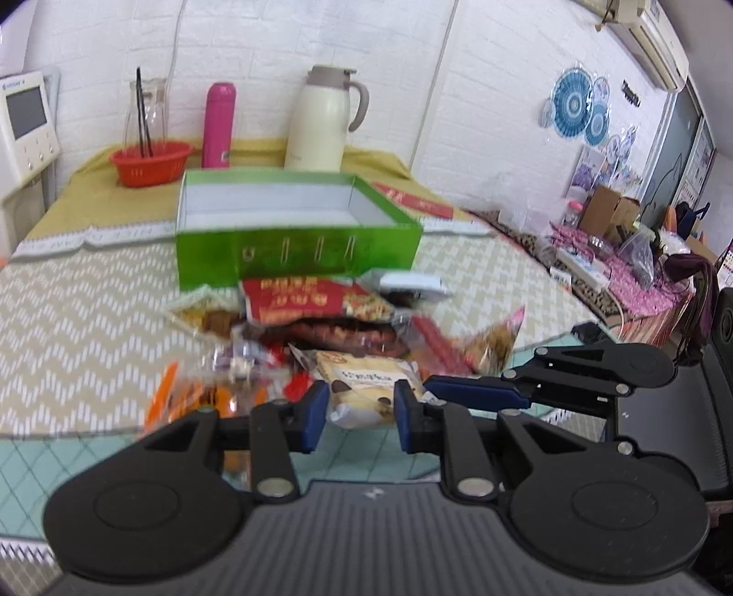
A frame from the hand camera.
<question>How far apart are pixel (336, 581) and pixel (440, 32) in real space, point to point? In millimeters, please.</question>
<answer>Roughly 1052 millimetres.</answer>
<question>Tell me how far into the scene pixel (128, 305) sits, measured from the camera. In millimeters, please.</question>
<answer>Roughly 275 millimetres.</answer>
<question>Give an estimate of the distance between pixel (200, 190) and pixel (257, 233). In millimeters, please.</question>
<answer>Roughly 219 millimetres.</answer>
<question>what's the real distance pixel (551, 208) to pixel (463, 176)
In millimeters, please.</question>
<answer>Roughly 583 millimetres.</answer>
